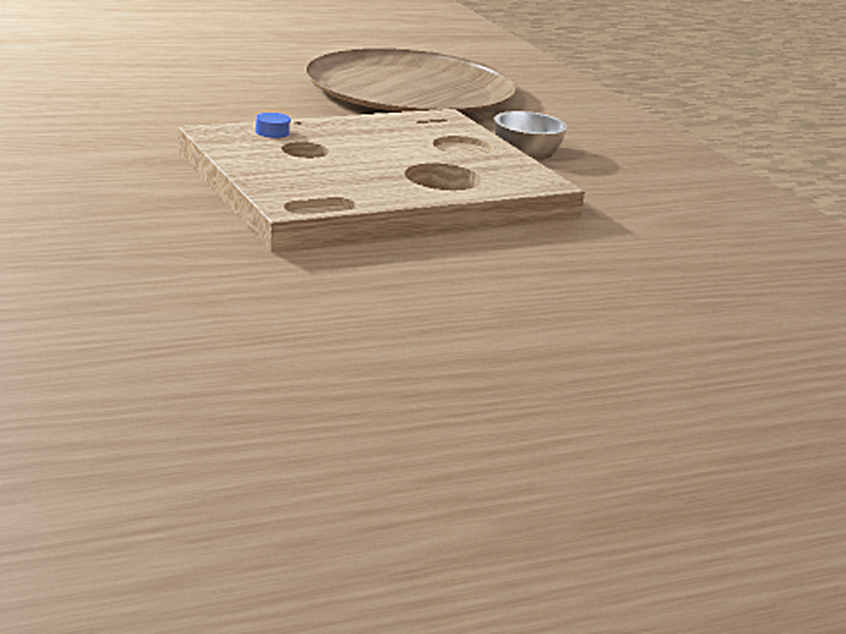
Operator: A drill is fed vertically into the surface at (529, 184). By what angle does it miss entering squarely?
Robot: ~0°
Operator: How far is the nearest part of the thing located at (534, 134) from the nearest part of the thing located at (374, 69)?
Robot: ~40 mm
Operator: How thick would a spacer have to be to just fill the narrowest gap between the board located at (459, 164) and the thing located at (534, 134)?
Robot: ~10 mm
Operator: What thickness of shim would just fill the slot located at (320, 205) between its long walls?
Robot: ~22 mm
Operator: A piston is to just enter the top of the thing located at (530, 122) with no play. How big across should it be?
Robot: ~47 mm
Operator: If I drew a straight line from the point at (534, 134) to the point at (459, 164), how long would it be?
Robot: ~92 mm
